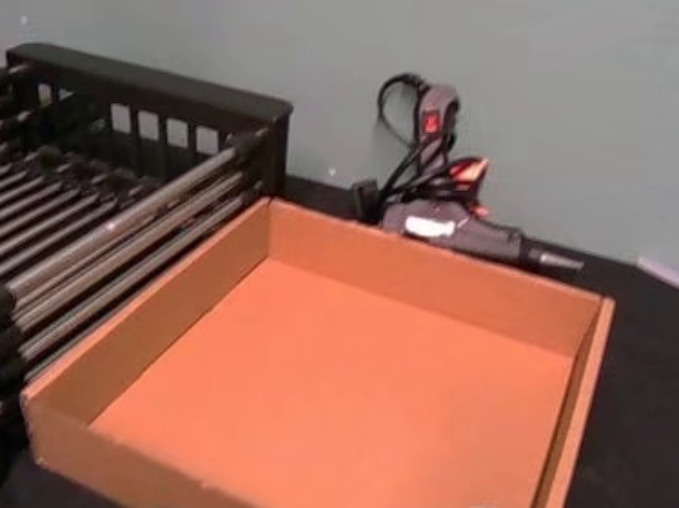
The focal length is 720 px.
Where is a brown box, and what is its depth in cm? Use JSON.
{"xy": [329, 387], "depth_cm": 34.9}
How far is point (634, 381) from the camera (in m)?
0.366
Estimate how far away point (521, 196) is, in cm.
47.0
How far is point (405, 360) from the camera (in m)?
0.370
